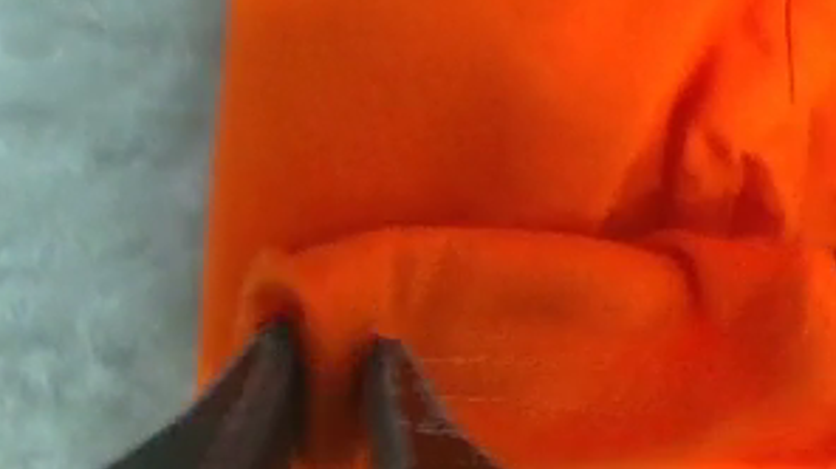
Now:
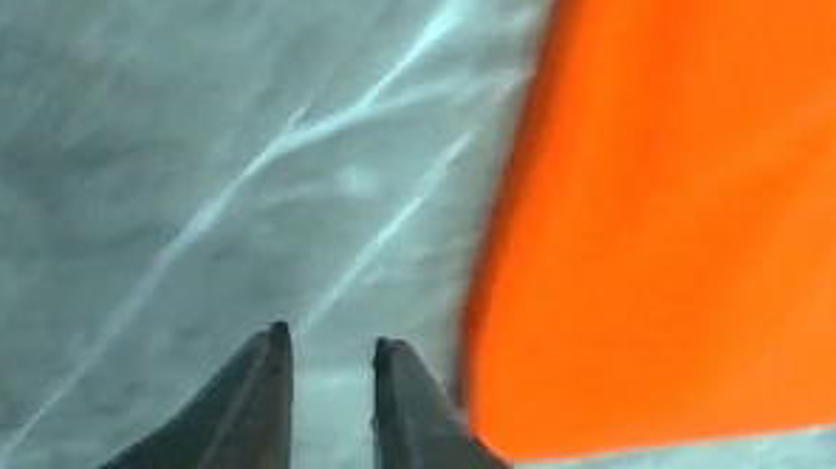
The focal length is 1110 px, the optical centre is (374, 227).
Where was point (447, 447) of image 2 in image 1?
on the gripper
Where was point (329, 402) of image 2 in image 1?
out of view
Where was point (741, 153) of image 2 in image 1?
out of view
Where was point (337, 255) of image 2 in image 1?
out of view
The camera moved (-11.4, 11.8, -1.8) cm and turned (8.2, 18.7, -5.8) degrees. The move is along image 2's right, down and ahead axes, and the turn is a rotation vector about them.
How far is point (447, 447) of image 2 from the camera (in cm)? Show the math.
Match in image 1: it moves with the camera, so can't triangulate
Depth by eye ≈ 10.2 cm
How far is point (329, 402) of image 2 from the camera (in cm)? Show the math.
Match in image 1: out of view, so can't triangulate
Depth by eye ≈ 20.3 cm
